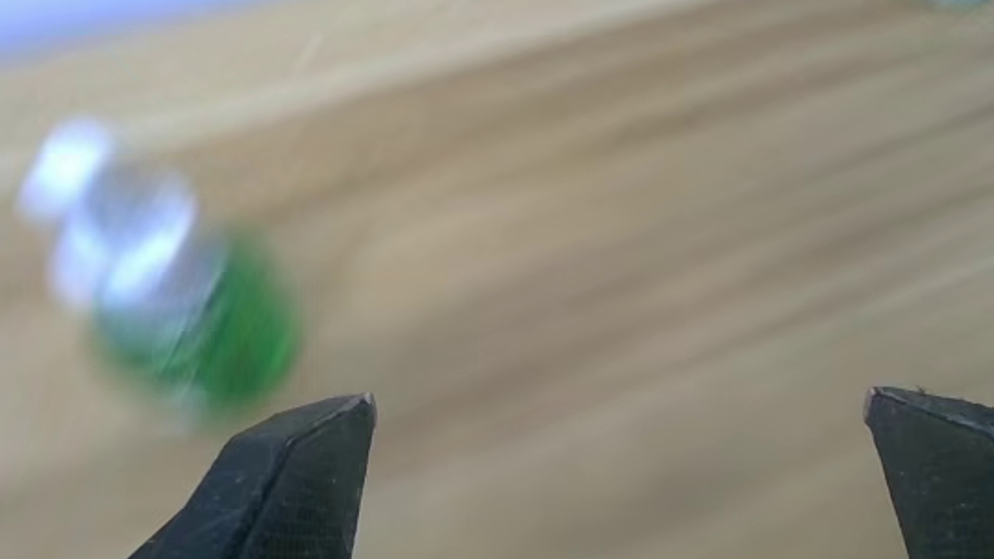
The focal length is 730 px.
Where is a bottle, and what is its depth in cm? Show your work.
Location: (186, 304)
Edges: (96, 336), (196, 222)
Size in pixels = sqrt((196 - 96)^2 + (336 - 222)^2) = 152 px
True size: about 3.2 cm
Distance from the camera = focal length * true size / size in pixels = 730 * 3.2 / 152 = 15.4 cm
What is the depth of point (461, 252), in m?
0.219
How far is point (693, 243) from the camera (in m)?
0.223
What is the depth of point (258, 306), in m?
0.175
